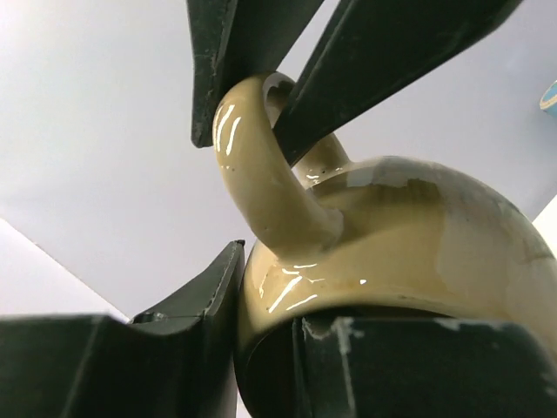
- what is distance of the mug @ 392,226 to the camera
No need to be exact. Tell me briefly.
- Somewhere near 81 millimetres.
- how far away is the point at 67,297 from the camera in this shot
No need to be exact. Answer in a sentence.
- I'd say 702 millimetres.
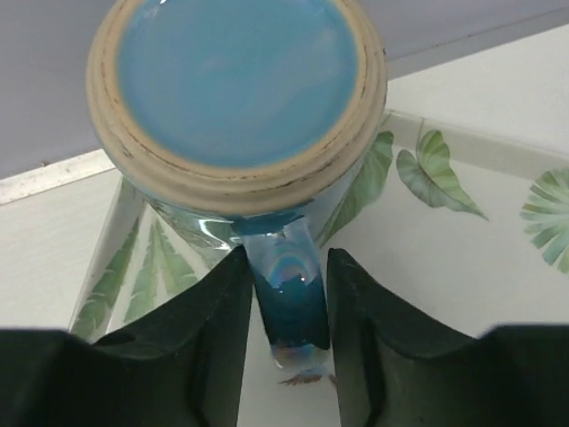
- what is distance of the point at 373,86 to the camera
No need to be exact. Tell me briefly.
- Somewhere near 118 millimetres.
- how far away is the point at 364,172 from the camera in this shot
No need to be exact. Answer in a sentence.
- I'd say 227 millimetres.
